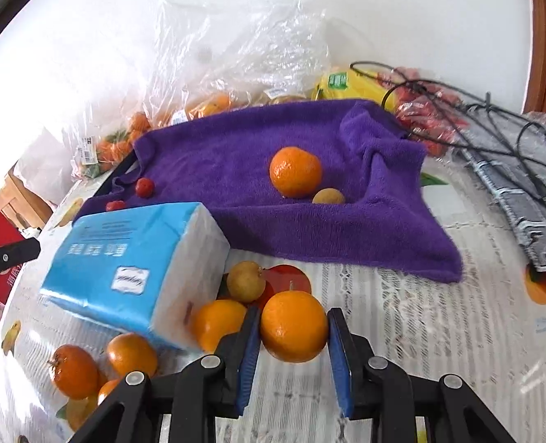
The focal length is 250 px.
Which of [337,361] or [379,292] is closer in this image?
[337,361]

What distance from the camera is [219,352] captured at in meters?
0.082

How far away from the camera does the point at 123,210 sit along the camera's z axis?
17.0cm

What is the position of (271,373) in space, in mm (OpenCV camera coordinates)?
(-2, 87, 128)

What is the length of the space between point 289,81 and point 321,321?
0.324m

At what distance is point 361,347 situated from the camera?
8.1cm

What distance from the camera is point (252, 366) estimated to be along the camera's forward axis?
0.280 ft

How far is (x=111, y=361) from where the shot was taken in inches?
4.92

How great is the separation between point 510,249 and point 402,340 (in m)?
0.125

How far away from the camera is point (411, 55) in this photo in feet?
1.042

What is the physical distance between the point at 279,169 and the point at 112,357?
187mm

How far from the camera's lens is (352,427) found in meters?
0.095

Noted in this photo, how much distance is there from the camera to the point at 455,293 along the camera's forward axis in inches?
5.14

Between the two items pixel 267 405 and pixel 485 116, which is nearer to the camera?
pixel 267 405

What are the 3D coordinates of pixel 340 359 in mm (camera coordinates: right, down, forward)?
(23, 48, 76)

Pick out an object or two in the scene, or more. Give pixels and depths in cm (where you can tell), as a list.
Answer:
- towel (289, 201)
- yellowish fruit (246, 280): 15.2 cm

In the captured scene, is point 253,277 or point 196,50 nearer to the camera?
point 253,277

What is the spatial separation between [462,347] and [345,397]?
4.05 inches
